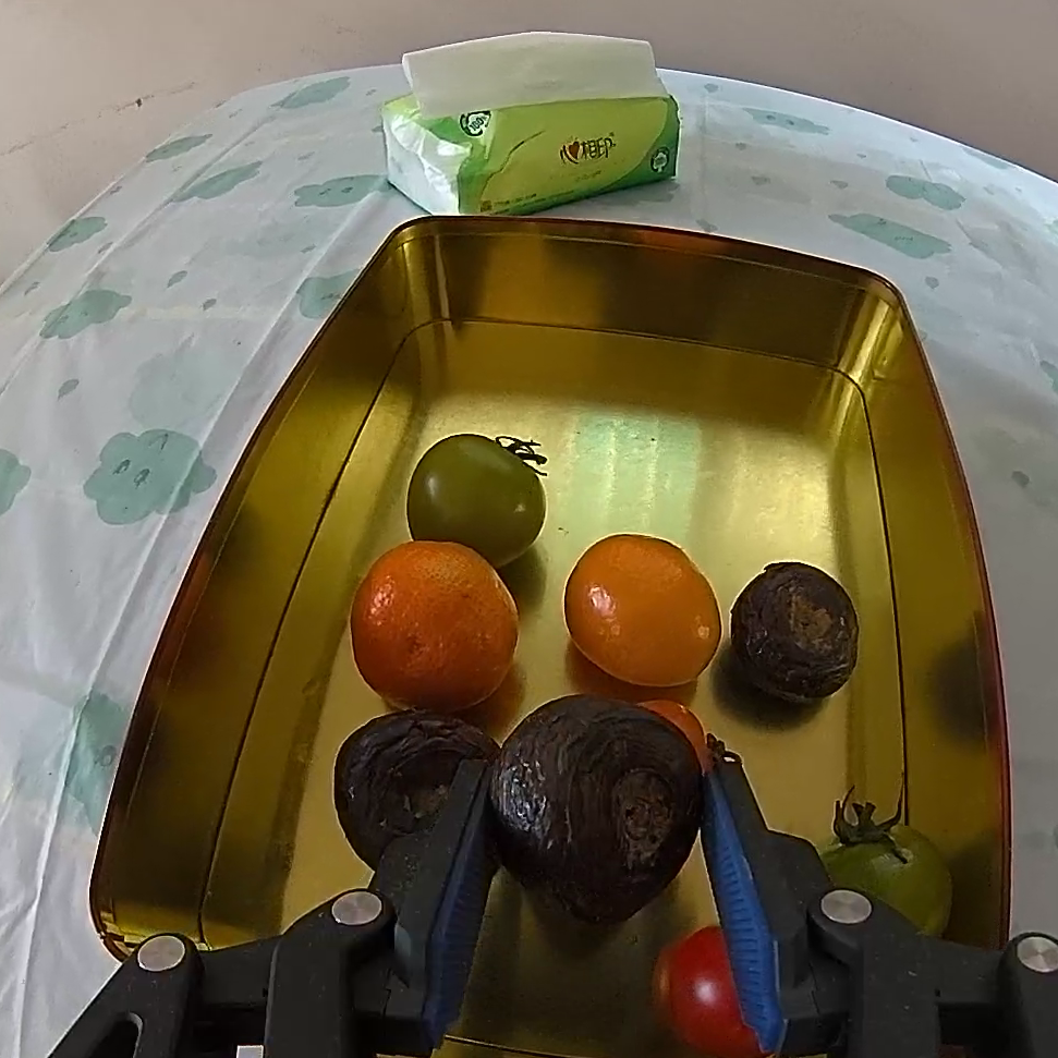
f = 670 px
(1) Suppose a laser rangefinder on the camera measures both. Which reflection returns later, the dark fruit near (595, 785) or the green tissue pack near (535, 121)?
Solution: The green tissue pack
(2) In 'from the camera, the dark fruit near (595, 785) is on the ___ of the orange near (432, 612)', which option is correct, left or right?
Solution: Right
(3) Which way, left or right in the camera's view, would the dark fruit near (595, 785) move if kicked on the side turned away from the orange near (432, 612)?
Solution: Left
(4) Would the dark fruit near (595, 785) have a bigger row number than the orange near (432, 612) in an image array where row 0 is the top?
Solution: Yes
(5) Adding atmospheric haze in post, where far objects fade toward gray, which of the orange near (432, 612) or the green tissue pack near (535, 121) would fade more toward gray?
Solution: The green tissue pack
